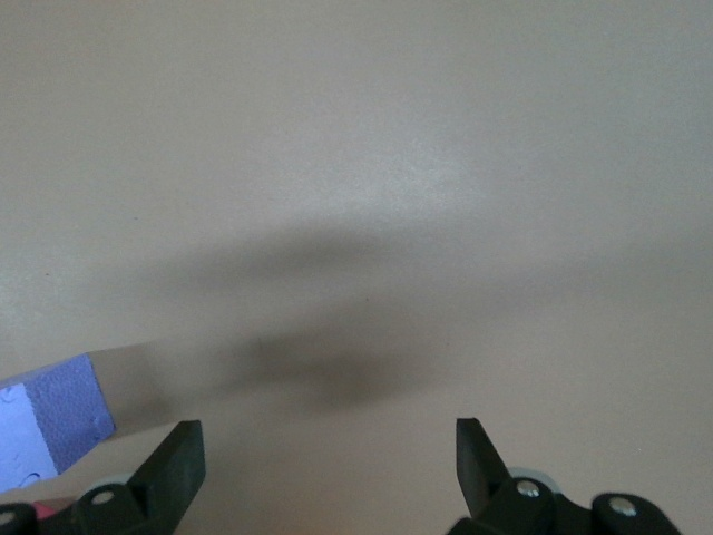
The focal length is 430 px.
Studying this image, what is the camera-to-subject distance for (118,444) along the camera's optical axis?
1.018 ft

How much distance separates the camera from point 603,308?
303 mm

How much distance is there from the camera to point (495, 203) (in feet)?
0.97

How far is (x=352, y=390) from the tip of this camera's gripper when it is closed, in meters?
0.15

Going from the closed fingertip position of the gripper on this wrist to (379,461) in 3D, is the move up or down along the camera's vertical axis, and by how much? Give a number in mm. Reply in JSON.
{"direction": "down", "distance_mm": 81}

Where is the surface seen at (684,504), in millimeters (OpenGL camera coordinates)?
(242, -175, -319)

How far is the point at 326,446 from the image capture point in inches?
12.29

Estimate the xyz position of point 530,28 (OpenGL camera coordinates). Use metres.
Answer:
(0.114, 0.160, -0.283)

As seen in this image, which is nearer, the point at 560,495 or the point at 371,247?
the point at 560,495

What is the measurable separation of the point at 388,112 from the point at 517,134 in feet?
0.29

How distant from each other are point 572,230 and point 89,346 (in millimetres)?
348

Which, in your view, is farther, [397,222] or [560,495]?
[397,222]

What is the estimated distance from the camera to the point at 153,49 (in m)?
0.28

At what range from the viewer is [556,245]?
29.8 cm

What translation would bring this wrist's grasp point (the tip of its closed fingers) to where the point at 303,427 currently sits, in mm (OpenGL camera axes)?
(-29, -54, -147)

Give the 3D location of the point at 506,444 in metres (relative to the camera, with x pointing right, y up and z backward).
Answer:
(0.108, -0.128, -0.313)

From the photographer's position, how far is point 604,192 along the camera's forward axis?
29.4 centimetres

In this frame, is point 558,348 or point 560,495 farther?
point 558,348

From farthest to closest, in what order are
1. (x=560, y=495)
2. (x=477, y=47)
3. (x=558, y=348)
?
(x=558, y=348)
(x=477, y=47)
(x=560, y=495)

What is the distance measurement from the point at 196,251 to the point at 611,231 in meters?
0.29

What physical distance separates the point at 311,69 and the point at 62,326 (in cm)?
24.8

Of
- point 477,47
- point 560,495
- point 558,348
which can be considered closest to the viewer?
point 560,495

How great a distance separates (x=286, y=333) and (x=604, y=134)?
0.844ft

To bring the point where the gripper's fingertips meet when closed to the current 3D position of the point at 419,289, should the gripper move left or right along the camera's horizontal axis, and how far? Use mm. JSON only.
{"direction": "right", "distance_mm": 53}

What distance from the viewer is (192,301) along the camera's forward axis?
11.82 inches

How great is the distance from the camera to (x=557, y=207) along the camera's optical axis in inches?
11.62

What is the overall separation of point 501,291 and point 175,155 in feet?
0.80
